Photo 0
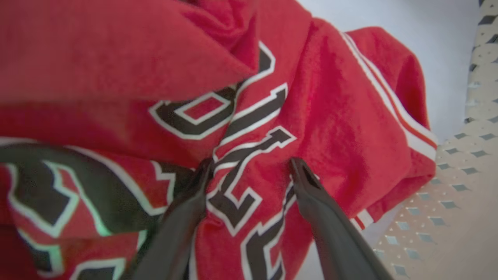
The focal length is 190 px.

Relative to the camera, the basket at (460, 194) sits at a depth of 9.8cm.
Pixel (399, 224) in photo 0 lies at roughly 11.6cm from the camera.
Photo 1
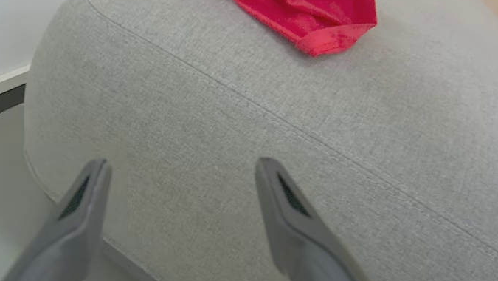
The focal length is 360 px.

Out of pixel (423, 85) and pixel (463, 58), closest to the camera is pixel (423, 85).
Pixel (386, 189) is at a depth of 26.7cm.
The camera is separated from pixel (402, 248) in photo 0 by 10.7cm.
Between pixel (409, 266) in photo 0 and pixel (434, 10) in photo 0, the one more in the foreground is pixel (409, 266) in photo 0.
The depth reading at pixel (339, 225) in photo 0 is 6.7cm.
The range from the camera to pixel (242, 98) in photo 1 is 27.4cm.
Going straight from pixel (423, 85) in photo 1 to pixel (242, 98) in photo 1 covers 16.2cm.
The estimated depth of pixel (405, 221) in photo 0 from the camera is 11.4cm.
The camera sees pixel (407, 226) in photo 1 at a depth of 26.4cm.
